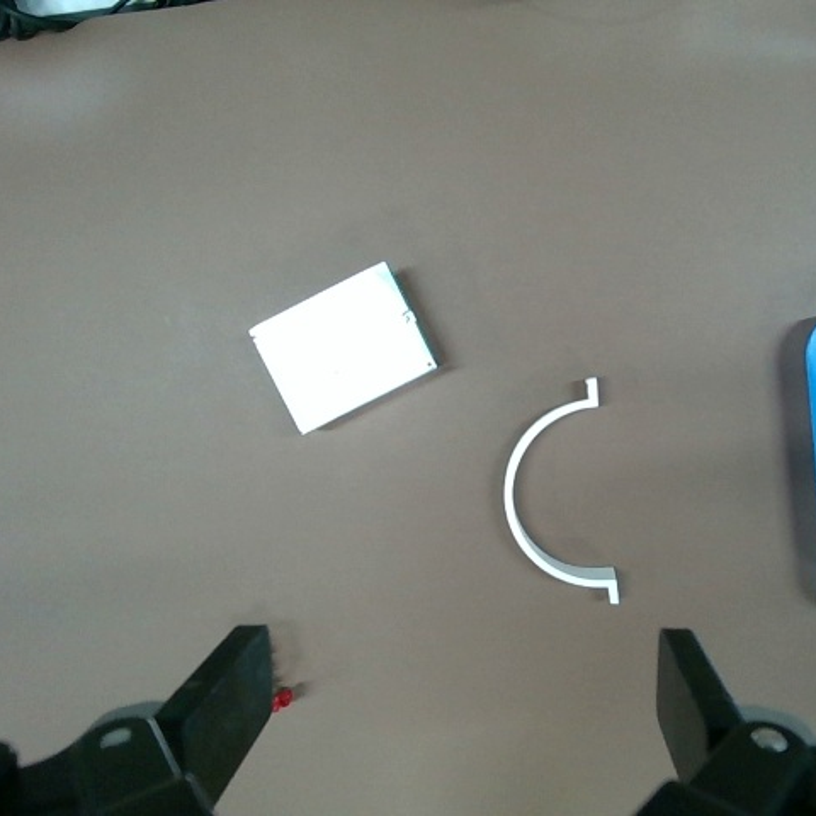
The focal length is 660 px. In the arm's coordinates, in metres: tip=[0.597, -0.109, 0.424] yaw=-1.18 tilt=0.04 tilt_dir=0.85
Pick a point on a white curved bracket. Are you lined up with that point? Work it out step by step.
White curved bracket: pixel (585, 577)
Going straight down, the gripper lands at: (504, 460)
Offset right in the picture ≈ 0.070 m
Offset up in the picture ≈ -0.102 m
Picture right, in the arm's axes = (cos(yaw), sin(yaw)) = (cos(-1.18), sin(-1.18)) = (0.381, -0.925)
Picture up, in the arm's axes = (-sin(yaw), cos(yaw)) = (0.925, 0.381)
Move = offset right × picture right + offset up × picture up = 0.070 × (0.381, -0.925) + (-0.102) × (0.925, 0.381) = (-0.068, -0.104) m
Target = tip + move = (0.597, -0.109) + (-0.068, -0.104) = (0.529, -0.213) m
Length of the move = √((-0.068)² + (-0.104)²) = 0.124 m
Lined up (within 0.02 m)? 0.124 ≥ 0.02, so no
